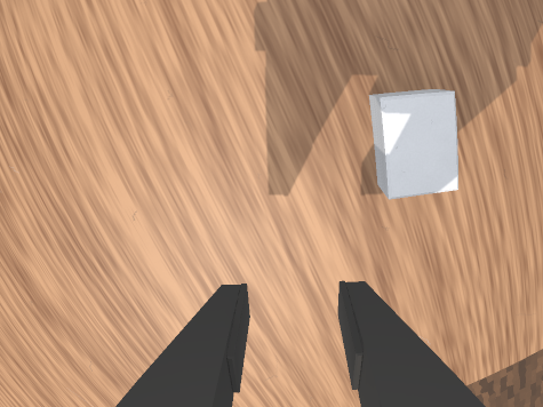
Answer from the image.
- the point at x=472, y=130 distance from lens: 0.153 meters
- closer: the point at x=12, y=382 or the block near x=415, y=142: The block near x=415, y=142
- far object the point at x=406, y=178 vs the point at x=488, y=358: The point at x=488, y=358
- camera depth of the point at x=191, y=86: 0.156 meters
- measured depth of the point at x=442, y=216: 0.168 meters
